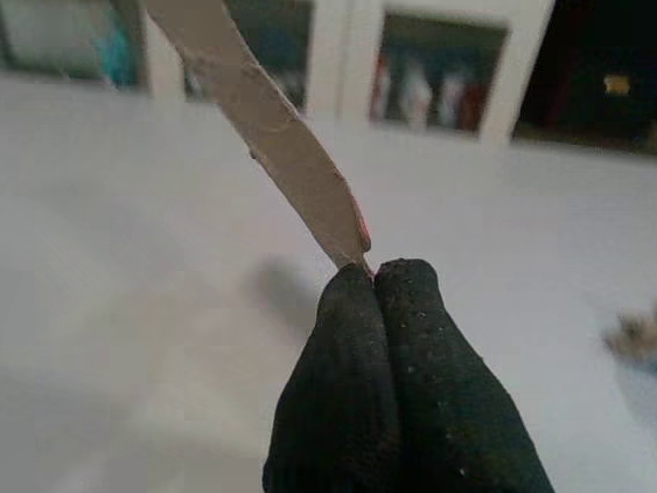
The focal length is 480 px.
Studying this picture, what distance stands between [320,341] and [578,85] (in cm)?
104.0

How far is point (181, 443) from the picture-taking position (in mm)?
170

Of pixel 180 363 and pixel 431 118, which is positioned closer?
pixel 180 363

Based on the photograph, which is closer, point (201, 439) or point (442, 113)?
point (201, 439)

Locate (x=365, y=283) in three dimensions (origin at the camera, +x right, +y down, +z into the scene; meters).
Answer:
(0.007, 0.007, 0.089)

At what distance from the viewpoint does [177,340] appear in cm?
21.4

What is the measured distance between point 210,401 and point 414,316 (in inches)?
5.35

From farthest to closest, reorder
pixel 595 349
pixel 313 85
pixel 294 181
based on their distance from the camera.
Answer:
pixel 313 85 → pixel 595 349 → pixel 294 181

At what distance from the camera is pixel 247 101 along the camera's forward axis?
0.327 feet

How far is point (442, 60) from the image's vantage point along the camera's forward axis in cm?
89.0

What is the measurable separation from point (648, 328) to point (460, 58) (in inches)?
29.94

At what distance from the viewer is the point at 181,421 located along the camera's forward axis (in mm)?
178

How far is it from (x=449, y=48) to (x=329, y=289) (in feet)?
2.963

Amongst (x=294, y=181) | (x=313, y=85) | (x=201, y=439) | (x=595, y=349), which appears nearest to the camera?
(x=294, y=181)

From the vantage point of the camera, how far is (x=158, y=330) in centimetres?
22.0

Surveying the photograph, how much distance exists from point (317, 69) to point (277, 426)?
34.55 inches

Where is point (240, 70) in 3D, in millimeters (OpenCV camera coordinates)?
(-18, -36, 98)

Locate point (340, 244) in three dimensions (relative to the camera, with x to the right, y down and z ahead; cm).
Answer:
(0.3, 0.0, 10.6)

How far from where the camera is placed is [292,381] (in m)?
0.069

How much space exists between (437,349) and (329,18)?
0.867 metres

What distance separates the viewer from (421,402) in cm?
6.1

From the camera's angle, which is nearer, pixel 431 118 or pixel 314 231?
pixel 314 231

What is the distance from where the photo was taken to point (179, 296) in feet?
0.794
